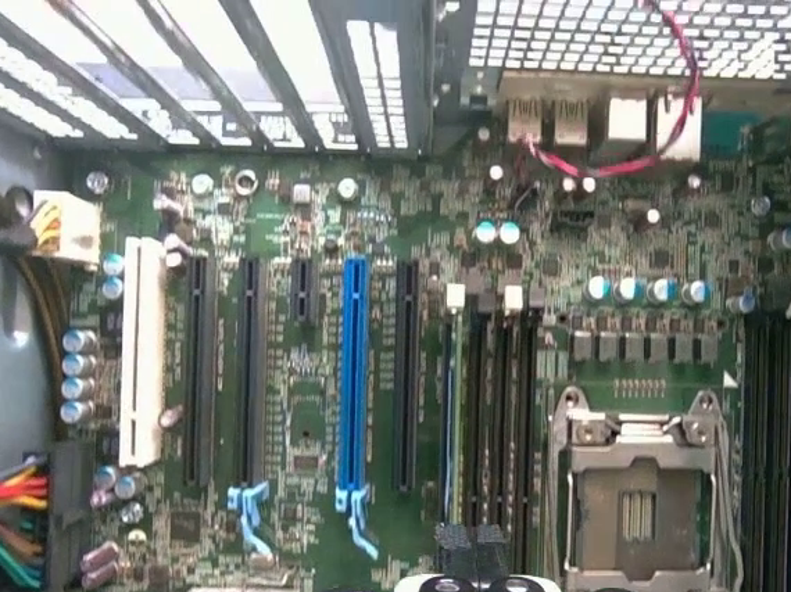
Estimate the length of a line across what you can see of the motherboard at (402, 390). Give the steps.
Real size ≈ 27.0 cm
Opposite edges: (88, 410), (742, 369)
Apparent size = sqrt((742 - 88)^2 + (410 - 369)^2) = 655 px
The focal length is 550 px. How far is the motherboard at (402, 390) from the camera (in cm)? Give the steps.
Distance = focal length * real size / apparent size = 550 * 27.0 / 655 = 22.7 cm
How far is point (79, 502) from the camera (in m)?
0.206
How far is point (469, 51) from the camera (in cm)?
17.8
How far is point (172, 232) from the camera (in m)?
0.218
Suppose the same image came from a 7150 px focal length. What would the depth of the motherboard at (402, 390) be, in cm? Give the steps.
Distance = focal length * real size / apparent size = 7150 * 27.0 / 655 = 294.7 cm
